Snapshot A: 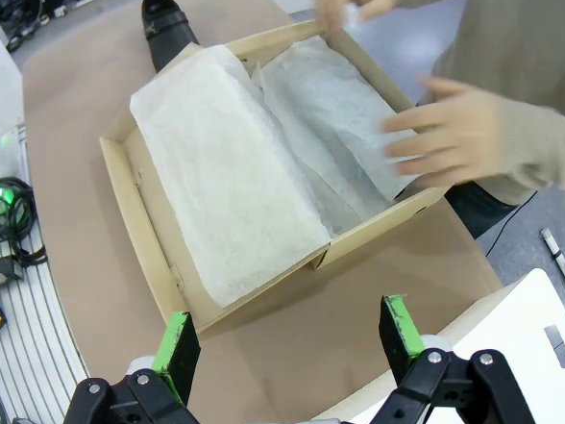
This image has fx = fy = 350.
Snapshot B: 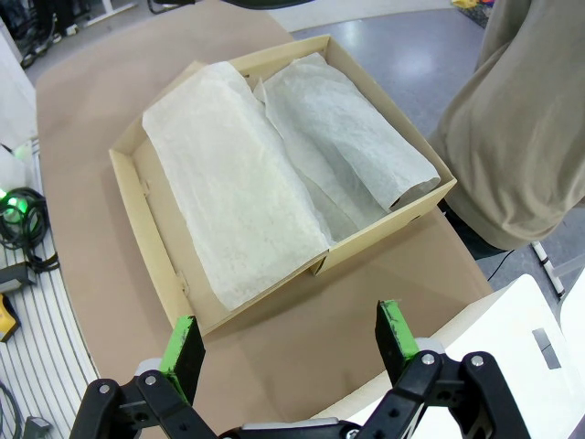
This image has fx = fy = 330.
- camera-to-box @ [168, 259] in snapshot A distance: 483mm
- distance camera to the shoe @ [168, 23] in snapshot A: 653mm
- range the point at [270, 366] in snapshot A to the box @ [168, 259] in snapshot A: 207mm
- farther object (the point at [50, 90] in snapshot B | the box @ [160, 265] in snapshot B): the point at [50, 90] in snapshot B
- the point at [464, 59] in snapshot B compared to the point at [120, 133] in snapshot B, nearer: the point at [120, 133] in snapshot B
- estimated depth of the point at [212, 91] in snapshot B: 457mm
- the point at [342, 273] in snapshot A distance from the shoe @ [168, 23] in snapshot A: 616mm
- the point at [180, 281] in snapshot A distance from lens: 467mm
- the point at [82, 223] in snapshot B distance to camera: 547mm
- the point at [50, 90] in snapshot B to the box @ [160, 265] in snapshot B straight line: 745mm
